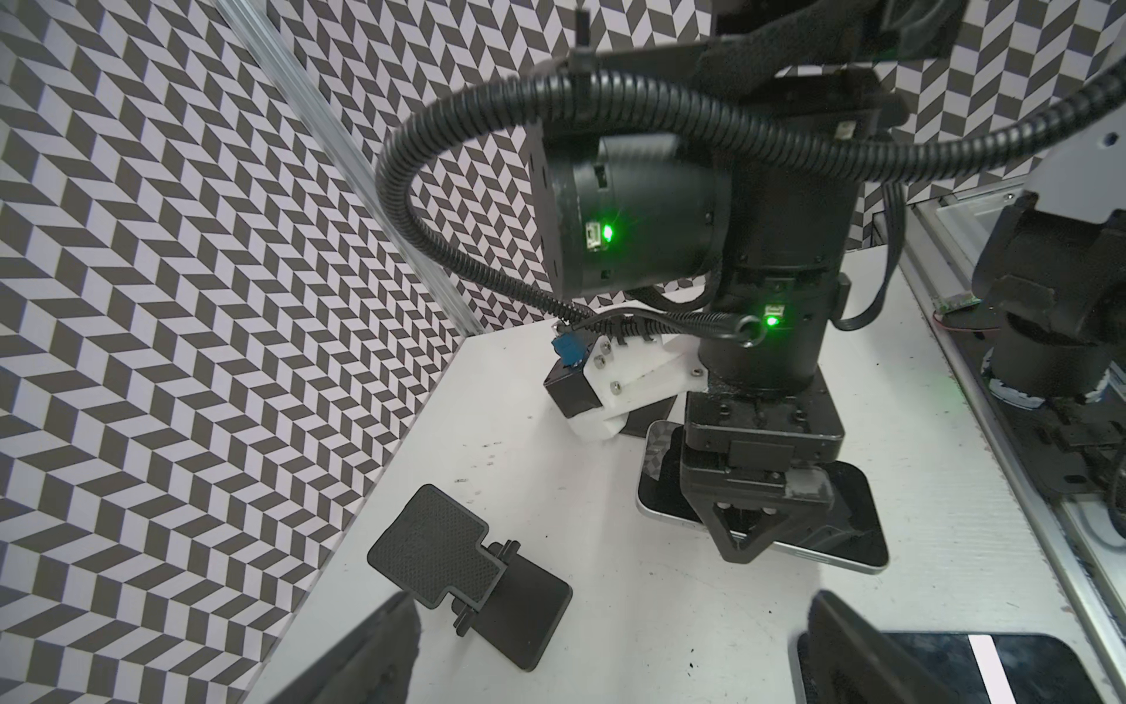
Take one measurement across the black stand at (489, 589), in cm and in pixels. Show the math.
Physical size ~ 15.6 cm
Endpoints: (397, 516), (550, 638)
Size in the image = sqrt((550 - 397)**2 + (638 - 516)**2) = 196 px
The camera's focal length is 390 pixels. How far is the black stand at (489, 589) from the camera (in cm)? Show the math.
Distance = focal length * physical size / size in the image = 390 * 15.6 / 196 = 31.0 cm
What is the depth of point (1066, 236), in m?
0.223
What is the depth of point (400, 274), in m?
0.671
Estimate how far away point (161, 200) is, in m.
0.413
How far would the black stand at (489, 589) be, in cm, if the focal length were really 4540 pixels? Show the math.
Distance = focal length * physical size / size in the image = 4540 * 15.6 / 196 = 361.3 cm
